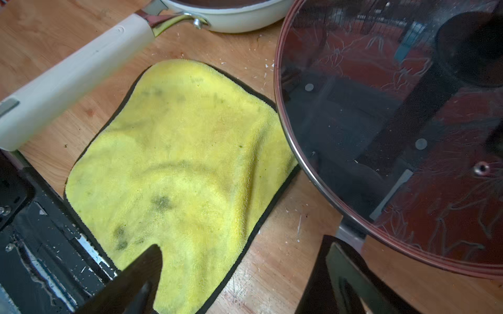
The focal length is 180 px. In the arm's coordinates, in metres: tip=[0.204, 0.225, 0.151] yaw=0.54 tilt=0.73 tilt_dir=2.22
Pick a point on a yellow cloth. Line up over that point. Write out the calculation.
Yellow cloth: at (175, 181)
Spot straight below the gripper: (257, 224)
Gap right in the image ≈ -0.116 m
Gap up in the image ≈ 0.052 m
Image right, in the arm's axes = (cos(yaw), sin(yaw)) = (cos(0.54), sin(0.54)) = (0.858, 0.514)
Image up, in the arm's axes = (-sin(yaw), cos(yaw)) = (-0.514, 0.858)
Move = gap right · image right + gap up · image up = -0.116 · (0.858, 0.514) + 0.052 · (-0.514, 0.858) = (-0.126, -0.015) m
New position = tip + move = (0.204, 0.225) + (-0.126, -0.015) = (0.078, 0.210) m
Distance to move = √((-0.126)² + (-0.015)²) = 0.127 m
Lined up already (within 0.02 m)? 0.127 ≥ 0.02, so no
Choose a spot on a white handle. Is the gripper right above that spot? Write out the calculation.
White handle: at (40, 100)
Spot straight below the gripper: (257, 224)
Gap right in the image ≈ -0.189 m
Gap up in the image ≈ 0.105 m
Image right, in the arm's axes = (cos(yaw), sin(yaw)) = (cos(0.54), sin(0.54)) = (0.858, 0.514)
Image up, in the arm's axes = (-sin(yaw), cos(yaw)) = (-0.514, 0.858)
Move = gap right · image right + gap up · image up = -0.189 · (0.858, 0.514) + 0.105 · (-0.514, 0.858) = (-0.216, -0.007) m
New position = tip + move = (0.204, 0.225) + (-0.216, -0.007) = (-0.012, 0.218) m
Distance to move = √((-0.216)² + (-0.007)²) = 0.216 m
Lined up (within 0.02 m)? 0.216 ≥ 0.02, so no
